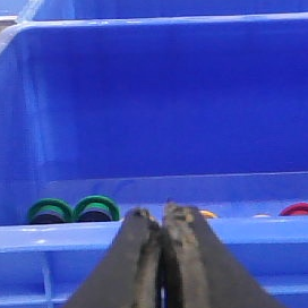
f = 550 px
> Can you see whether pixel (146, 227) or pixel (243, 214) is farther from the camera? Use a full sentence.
Comparing pixel (243, 214) and pixel (146, 227), the more distant object is pixel (243, 214).
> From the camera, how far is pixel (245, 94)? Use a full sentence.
The z-distance from the camera to pixel (245, 94) is 51.6 cm.
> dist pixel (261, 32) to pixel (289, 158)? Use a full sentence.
The straight-line distance between pixel (261, 32) and pixel (289, 158) is 13.3 cm.
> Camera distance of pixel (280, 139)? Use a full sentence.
Relative to the camera, pixel (280, 139) sits at a depth of 53.9 cm.
